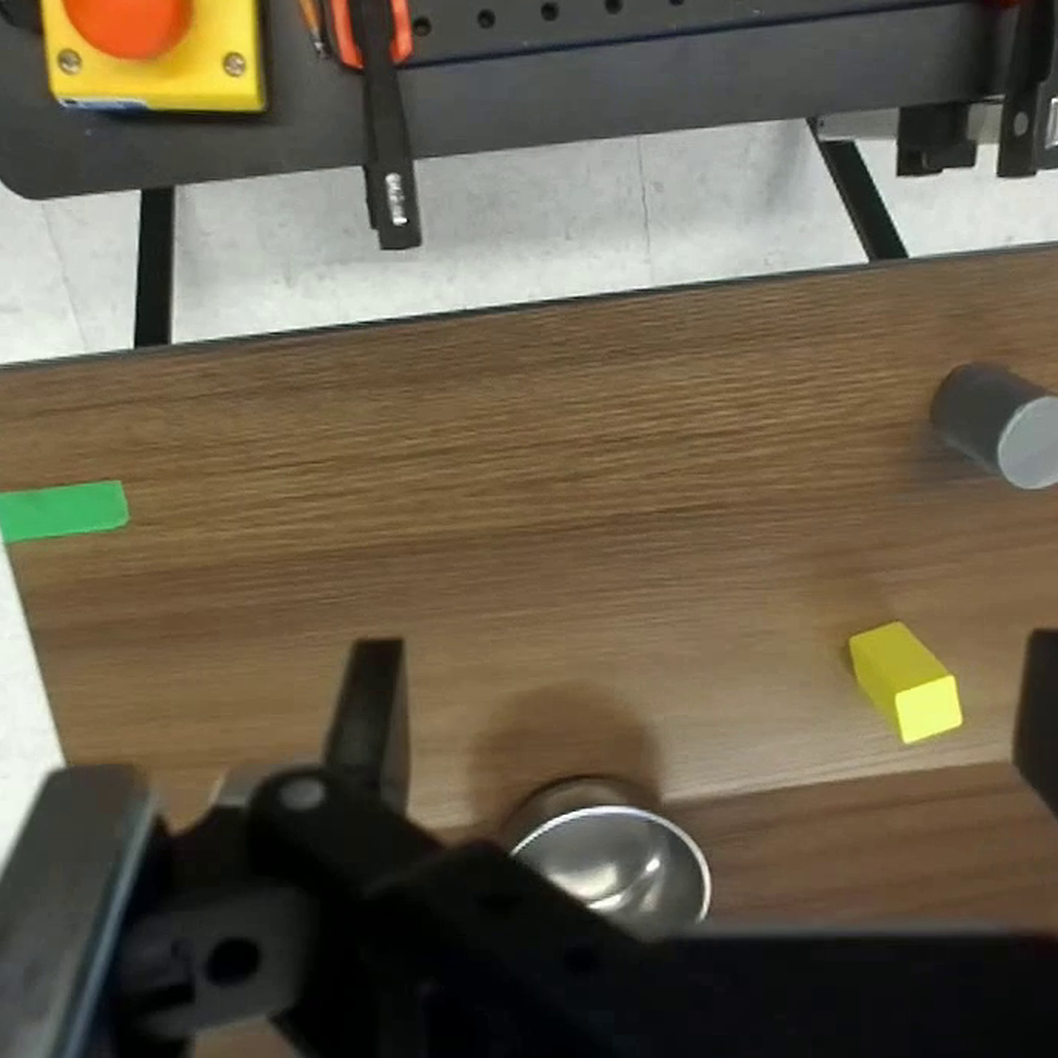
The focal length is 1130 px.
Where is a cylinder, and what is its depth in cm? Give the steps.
Pixel: (1012, 425)
Endpoints: (987, 470), (1031, 382)
Span in pixels = √((1031 - 987)² + (470 - 382)²) = 98 px
True span ≈ 4.4 cm
Distance = focal length × true span / span in pixels = 1130 × 4.4 / 98 = 50.7 cm
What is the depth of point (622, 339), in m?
0.534
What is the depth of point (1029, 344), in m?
0.557
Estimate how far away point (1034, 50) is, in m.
0.470
